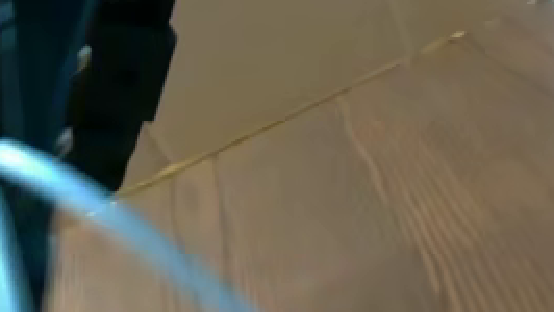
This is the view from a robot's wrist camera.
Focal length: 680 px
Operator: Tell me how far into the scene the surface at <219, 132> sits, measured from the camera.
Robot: About 99.8 cm from the camera.
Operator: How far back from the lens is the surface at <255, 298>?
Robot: I'd say 70.6 cm.
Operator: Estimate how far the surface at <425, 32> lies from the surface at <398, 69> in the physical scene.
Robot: I get 6.4 cm.
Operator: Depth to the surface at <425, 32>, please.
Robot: Maybe 96.6 cm.
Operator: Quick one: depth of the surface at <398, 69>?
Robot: 97.7 cm or so.
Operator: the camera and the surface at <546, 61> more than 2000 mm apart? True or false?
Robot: False
